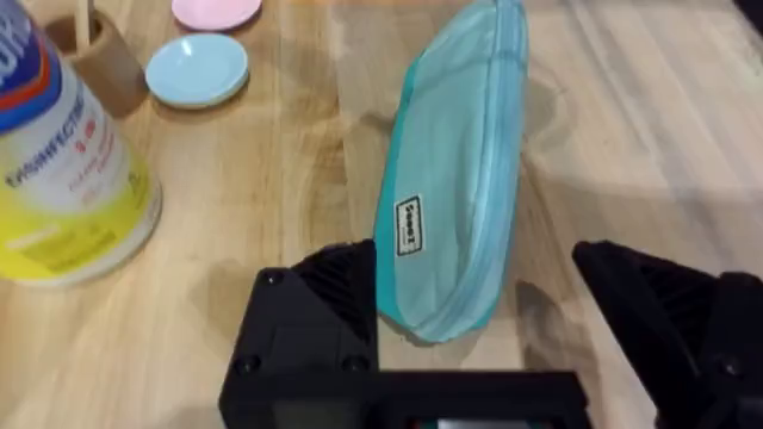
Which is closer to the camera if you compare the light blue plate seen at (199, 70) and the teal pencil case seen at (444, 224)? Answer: The teal pencil case is closer to the camera.
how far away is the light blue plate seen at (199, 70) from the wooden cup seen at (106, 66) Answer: Around 6.5 cm.
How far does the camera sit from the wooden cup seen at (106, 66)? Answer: 30.5 cm.
